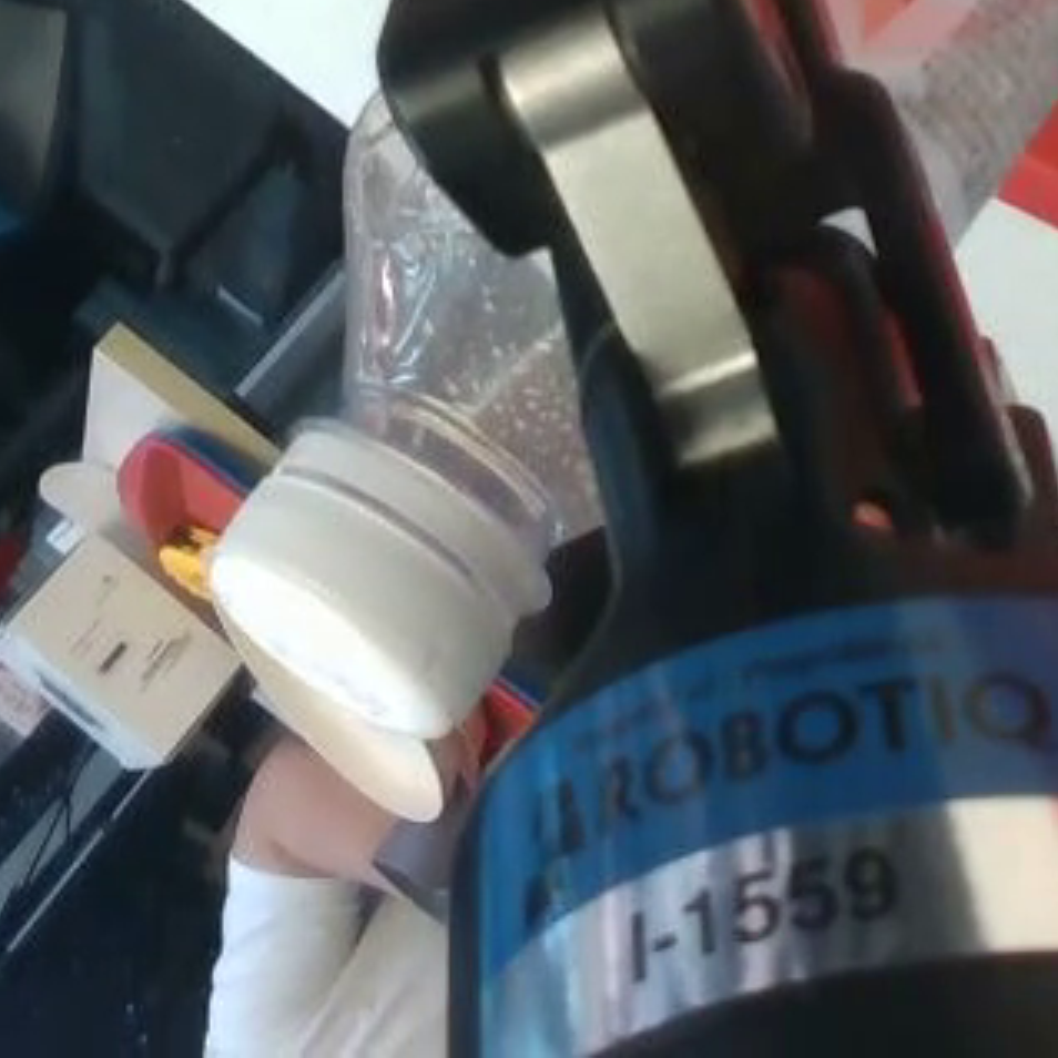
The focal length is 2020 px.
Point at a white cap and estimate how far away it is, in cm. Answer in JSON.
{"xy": [360, 567], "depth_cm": 30.3}
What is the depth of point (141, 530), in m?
1.419
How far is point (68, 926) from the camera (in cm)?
447.3
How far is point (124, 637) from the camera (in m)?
1.441
